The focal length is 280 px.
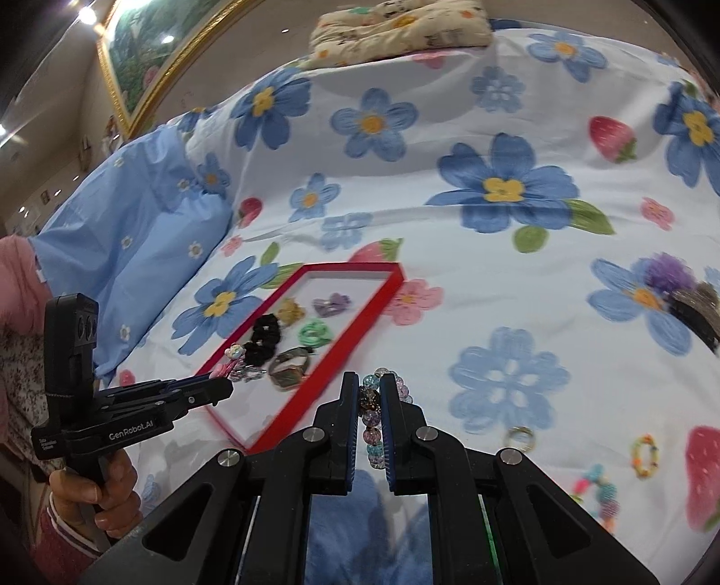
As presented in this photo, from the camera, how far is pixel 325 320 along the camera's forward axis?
1.232 feet

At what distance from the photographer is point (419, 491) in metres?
0.064

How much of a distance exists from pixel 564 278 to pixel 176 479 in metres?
0.494

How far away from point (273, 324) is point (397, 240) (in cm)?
23.4

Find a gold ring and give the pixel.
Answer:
(519, 437)

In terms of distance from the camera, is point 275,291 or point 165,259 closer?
point 275,291

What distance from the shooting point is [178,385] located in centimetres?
18.0

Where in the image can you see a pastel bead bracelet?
(596, 488)

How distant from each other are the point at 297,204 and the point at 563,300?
599mm

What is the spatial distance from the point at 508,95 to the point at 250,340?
0.644m

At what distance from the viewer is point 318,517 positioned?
16.4 cm

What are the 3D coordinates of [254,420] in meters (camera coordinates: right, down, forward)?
(-0.126, 0.126, 0.279)

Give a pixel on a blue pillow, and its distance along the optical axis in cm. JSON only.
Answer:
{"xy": [134, 252], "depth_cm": 63.6}

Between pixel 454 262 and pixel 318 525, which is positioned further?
pixel 454 262

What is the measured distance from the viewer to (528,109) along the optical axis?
1.183 ft

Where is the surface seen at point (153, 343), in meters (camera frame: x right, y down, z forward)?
(-0.494, 0.080, 0.504)

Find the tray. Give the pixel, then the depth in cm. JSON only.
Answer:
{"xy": [360, 320], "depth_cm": 30.9}

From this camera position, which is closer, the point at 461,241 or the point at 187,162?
the point at 461,241

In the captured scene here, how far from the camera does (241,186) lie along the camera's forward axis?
708 mm

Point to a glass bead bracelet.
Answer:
(371,419)

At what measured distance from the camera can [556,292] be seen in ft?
0.829

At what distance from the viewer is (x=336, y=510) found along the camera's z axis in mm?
163

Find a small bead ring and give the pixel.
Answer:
(645, 454)
